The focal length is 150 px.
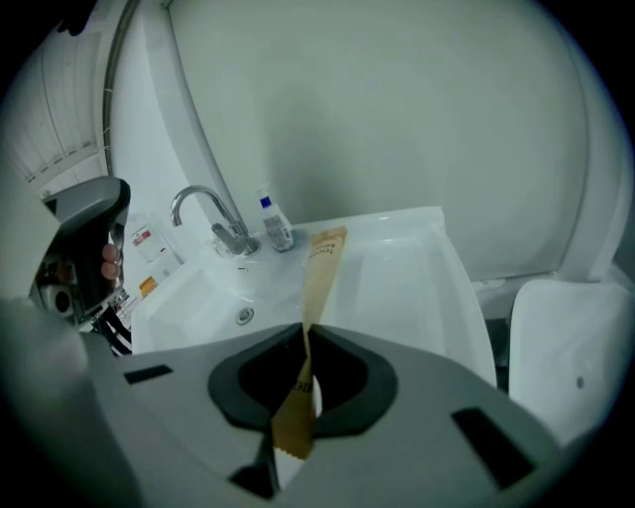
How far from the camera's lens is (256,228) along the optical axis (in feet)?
2.26

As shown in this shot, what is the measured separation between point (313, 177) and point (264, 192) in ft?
0.70

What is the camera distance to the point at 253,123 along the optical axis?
39.7 cm

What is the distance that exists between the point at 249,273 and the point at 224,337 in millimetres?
217

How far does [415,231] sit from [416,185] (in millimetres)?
197

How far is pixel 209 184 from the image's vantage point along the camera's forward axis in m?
0.55

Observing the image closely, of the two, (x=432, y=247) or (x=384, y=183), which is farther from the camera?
(x=384, y=183)

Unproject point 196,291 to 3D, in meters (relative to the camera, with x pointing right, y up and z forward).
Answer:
(-0.503, -0.163, 0.531)

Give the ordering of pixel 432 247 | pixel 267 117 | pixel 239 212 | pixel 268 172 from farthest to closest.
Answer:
pixel 239 212 → pixel 268 172 → pixel 267 117 → pixel 432 247

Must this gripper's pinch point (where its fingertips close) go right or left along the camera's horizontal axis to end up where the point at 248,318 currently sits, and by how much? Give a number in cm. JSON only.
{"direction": "left", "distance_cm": 19.4}

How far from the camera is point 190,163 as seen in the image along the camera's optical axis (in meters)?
0.46

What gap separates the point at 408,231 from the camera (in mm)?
270

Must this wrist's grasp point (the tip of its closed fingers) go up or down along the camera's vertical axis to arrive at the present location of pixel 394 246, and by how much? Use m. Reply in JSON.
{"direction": "up", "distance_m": 0.066}

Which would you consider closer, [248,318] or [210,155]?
[248,318]

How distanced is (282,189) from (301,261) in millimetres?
320

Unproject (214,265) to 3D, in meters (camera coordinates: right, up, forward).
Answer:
(-0.375, -0.046, 0.500)

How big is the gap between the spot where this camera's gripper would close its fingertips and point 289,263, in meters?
0.26

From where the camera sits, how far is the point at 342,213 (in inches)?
19.49

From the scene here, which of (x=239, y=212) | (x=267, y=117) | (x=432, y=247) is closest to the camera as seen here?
(x=432, y=247)

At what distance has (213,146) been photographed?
492 millimetres

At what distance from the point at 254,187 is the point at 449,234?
73.4 centimetres

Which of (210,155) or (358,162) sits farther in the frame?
(210,155)

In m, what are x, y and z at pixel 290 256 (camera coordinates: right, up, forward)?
(-0.061, -0.009, 0.362)

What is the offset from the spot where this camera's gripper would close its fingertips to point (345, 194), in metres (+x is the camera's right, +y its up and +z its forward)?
(0.104, 0.238, 0.347)

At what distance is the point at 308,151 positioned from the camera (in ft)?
1.34

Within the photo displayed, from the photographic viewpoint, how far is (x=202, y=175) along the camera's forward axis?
0.52 meters

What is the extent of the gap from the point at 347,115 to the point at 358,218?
11.52 inches
